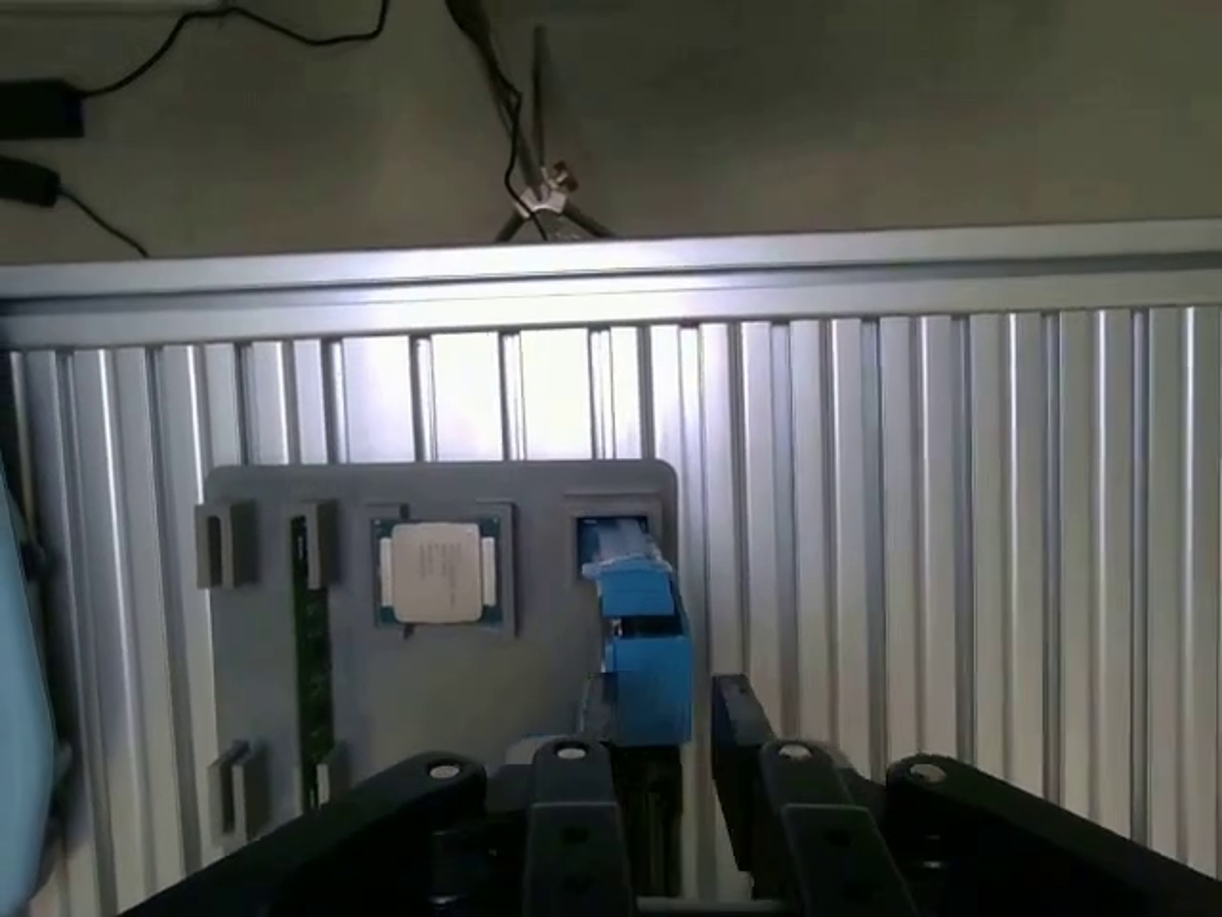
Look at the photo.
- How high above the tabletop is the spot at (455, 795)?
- around 9.3 inches
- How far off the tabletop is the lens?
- around 13.1 inches
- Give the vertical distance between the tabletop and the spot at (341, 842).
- around 9.8 inches
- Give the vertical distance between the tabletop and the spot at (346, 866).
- around 9.8 inches
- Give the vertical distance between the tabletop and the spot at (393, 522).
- around 0.6 inches
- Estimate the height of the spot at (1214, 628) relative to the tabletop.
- around 0.0 inches
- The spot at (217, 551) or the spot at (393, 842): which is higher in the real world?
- the spot at (393, 842)
